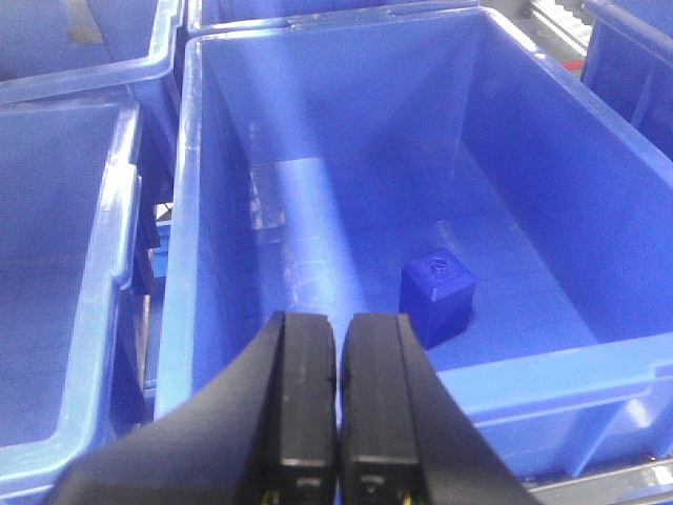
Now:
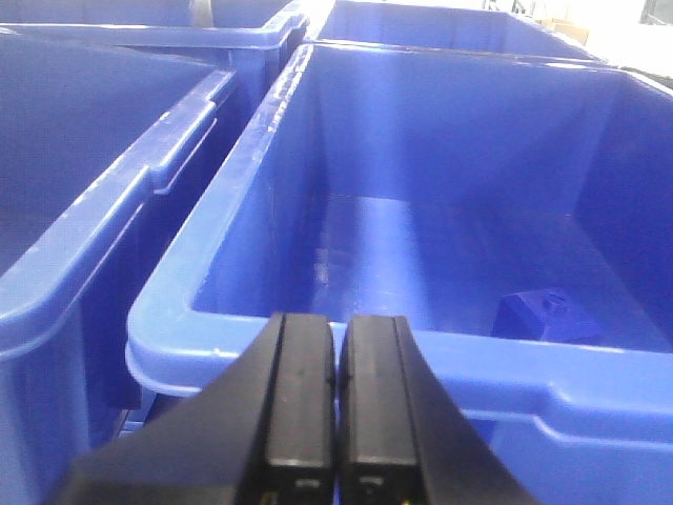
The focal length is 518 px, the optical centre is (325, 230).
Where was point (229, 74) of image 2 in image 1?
[134, 112]
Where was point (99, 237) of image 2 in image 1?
[103, 365]
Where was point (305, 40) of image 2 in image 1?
[190, 32]
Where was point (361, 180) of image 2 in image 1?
[275, 148]
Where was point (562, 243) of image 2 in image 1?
[454, 171]
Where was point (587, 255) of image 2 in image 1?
[474, 178]
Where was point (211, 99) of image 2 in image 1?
[130, 161]
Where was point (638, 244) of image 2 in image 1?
[510, 169]
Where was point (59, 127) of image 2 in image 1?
out of view
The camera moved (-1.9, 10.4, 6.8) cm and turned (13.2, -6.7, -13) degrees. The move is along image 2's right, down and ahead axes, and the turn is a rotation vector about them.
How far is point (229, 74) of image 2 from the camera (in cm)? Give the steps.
In image 1: (134, 112)
Lens distortion: small
Without the rotation = (134, 112) rotated by (-13.2, 6.7, 13) degrees = (221, 204)
Disparity in y = 204 − 74 = 130 px
Pixels from centre = 204 − 230 = -26 px
Depth = (focal length × move down − pixels from centre × move ahead) ÷ disparity = (518 × 10.4 − (-26) × 6.8) ÷ 130 = (5387.2 − (-176.8)) ÷ 130 = 5564 ÷ 130 = 42.8 cm
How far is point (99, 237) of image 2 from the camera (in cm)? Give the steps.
In image 1: (103, 365)
Lens distortion: small
Without the rotation = (103, 365) rotated by (-13.2, 6.7, 13) degrees = (118, 441)
Disparity in y = 441 − 237 = 204 px
Pixels from centre = 441 − 230 = 211 px
Depth = (focal length × move down − pixels from centre × move ahead) ÷ disparity = (518 × 10.4 − 211 × 6.8) ÷ 204 = (5387.2 − 1434.8) ÷ 204 = 3952.4 ÷ 204 = 19.4 cm
